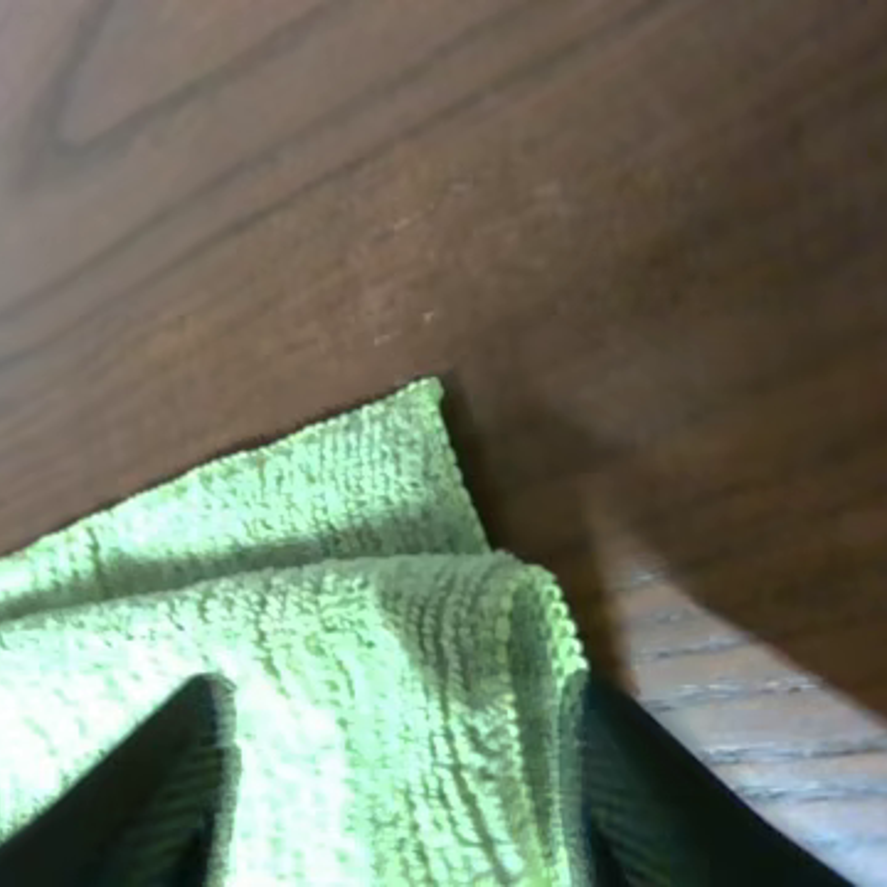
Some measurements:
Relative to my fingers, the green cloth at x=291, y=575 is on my left.
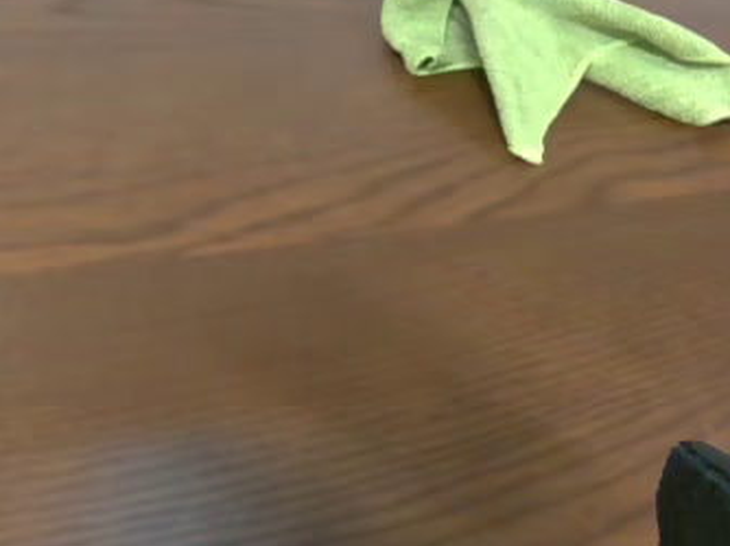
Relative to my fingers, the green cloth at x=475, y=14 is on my right.
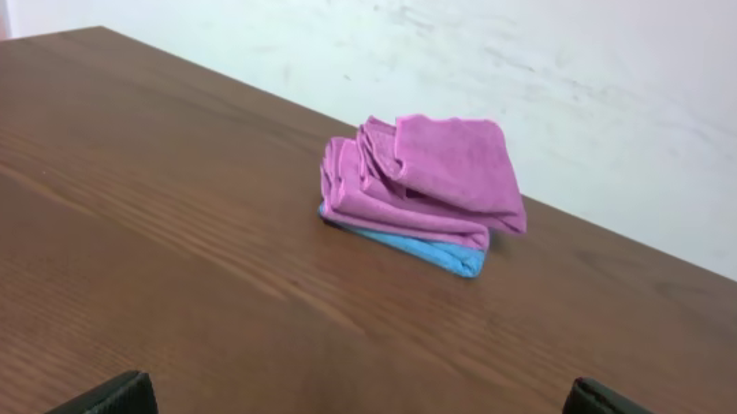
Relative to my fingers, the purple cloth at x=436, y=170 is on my right.
